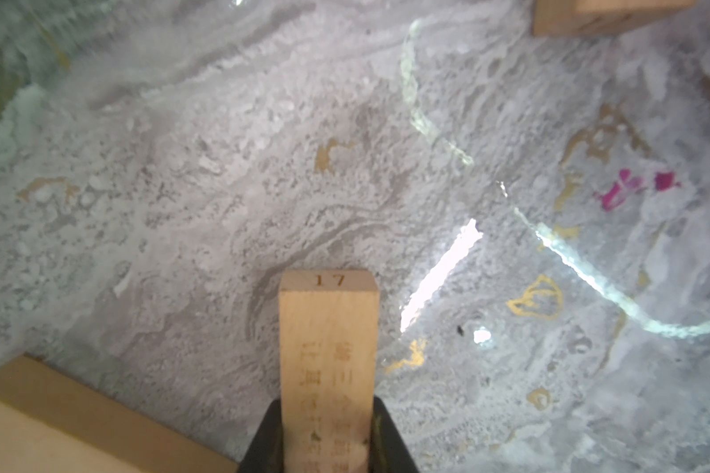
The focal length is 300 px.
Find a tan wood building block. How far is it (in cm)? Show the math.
Location: (328, 300)
Edge pixels: (281, 392), (373, 392)
Span in pixels = 373 - 281 = 92 px
Real span ≈ 2.4 cm
Depth = focal length · real span / span in pixels = 300 · 2.4 / 92 = 7.8 cm
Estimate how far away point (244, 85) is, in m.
0.073
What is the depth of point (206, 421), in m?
0.097
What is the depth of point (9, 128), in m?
0.074
